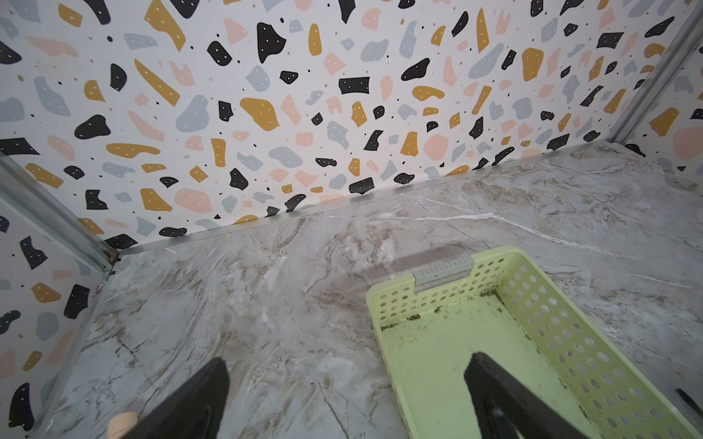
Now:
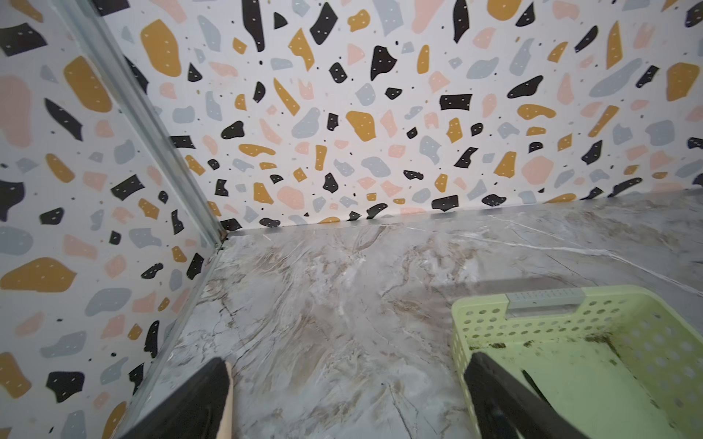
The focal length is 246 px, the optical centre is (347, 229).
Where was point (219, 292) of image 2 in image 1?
[112, 328]
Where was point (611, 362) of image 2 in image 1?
[498, 310]
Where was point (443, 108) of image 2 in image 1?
[343, 91]
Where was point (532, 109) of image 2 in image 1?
[424, 91]
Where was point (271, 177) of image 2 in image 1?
[162, 180]
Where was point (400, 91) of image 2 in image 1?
[296, 75]
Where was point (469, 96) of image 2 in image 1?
[367, 78]
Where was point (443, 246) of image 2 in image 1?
[362, 230]
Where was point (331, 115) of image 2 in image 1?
[221, 104]
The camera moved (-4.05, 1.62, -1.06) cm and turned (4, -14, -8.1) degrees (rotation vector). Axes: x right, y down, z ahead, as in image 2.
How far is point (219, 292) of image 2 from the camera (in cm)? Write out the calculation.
In image 1: (112, 328)
Lens distortion: small
With the camera's turn undone = (112, 328) rotated by (-4, 14, 8.1) degrees = (193, 304)
Parallax in x = 193 − 219 = -26 px
Pixels from centre = 193 − 347 = -154 px
Depth = (focal length × move right − pixels from centre × move ahead) / parallax = (246 × (-4.05) − (-154) × (-1.06)) / (-26) = (-996.3 − 163.24) / (-26) = -1159.54 / (-26) = 44.6 cm
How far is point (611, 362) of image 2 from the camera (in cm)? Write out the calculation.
In image 1: (498, 310)
Lens distortion: small, but non-square pixels can throw off triangulation
Estimated depth ≈ 28.7 cm
